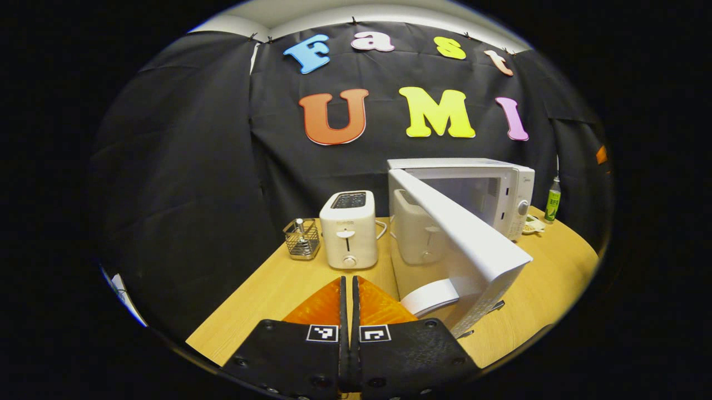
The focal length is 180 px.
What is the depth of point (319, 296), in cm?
10.7
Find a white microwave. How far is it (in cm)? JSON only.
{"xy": [485, 184], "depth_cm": 39.6}
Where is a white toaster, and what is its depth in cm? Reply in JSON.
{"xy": [347, 215], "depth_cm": 34.3}
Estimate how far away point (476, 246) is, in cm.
8.1
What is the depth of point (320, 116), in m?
0.65
